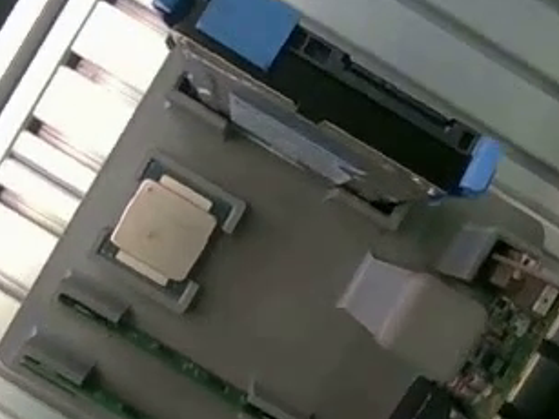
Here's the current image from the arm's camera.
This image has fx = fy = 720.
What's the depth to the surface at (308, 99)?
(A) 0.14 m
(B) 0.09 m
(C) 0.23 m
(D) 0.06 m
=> (C) 0.23 m
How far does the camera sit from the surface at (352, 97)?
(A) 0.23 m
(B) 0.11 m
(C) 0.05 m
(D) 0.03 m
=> (A) 0.23 m
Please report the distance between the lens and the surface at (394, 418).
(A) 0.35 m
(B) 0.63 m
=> (A) 0.35 m
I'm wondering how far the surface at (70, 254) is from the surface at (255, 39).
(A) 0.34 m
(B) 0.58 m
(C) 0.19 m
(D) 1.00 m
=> (C) 0.19 m
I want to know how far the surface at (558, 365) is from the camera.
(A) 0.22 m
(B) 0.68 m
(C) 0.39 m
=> (C) 0.39 m
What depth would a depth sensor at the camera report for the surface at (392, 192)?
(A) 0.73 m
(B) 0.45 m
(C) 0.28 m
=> (C) 0.28 m
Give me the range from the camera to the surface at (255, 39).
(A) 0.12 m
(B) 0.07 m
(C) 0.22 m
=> (C) 0.22 m
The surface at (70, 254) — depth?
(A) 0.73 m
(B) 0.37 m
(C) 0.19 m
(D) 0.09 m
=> (B) 0.37 m
